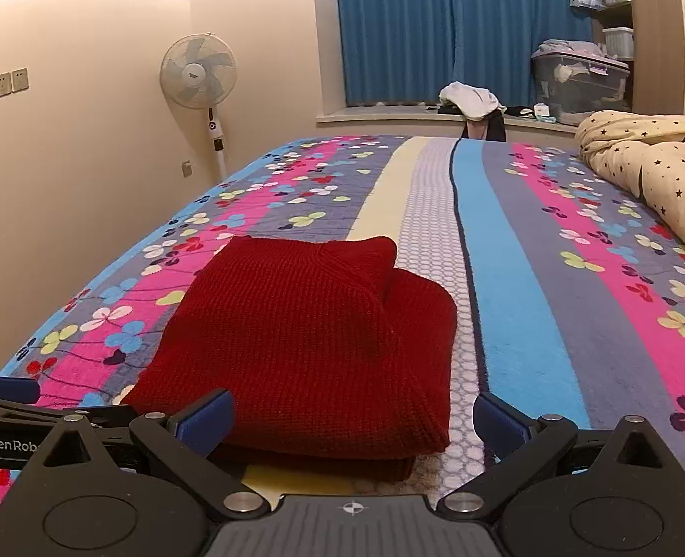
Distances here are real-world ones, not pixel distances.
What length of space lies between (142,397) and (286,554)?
0.280 m

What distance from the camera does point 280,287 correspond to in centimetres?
35.0

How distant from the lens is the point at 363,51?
2.339m

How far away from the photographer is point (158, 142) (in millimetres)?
1791

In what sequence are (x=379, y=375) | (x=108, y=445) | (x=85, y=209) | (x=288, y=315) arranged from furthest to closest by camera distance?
(x=85, y=209), (x=288, y=315), (x=379, y=375), (x=108, y=445)

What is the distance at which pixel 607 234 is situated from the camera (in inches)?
25.23

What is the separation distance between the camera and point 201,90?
5.767ft

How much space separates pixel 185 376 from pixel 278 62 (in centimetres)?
211.4

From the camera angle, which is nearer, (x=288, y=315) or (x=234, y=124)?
(x=288, y=315)

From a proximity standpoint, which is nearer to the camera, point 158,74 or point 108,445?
point 108,445

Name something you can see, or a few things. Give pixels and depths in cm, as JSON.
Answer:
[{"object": "storage box", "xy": [578, 83], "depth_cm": 163.3}]

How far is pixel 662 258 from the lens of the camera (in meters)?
0.553

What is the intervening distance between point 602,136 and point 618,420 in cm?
117.1

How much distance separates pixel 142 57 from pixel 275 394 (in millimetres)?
2051

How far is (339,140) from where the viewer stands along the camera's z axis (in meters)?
1.533

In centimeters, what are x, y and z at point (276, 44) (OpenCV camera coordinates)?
(-39.0, -135.8, 184.4)

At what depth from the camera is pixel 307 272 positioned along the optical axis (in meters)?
0.365

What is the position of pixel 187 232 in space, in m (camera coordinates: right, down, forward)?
(-0.325, -0.100, 0.739)
